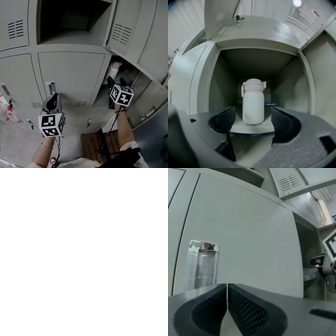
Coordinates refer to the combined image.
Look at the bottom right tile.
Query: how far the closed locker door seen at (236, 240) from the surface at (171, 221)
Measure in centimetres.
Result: 10.5
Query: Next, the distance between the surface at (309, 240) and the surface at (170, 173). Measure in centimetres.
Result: 63.9
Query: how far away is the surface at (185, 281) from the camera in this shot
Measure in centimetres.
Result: 9.6
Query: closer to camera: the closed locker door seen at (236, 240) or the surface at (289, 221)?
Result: closed locker door seen at (236, 240)
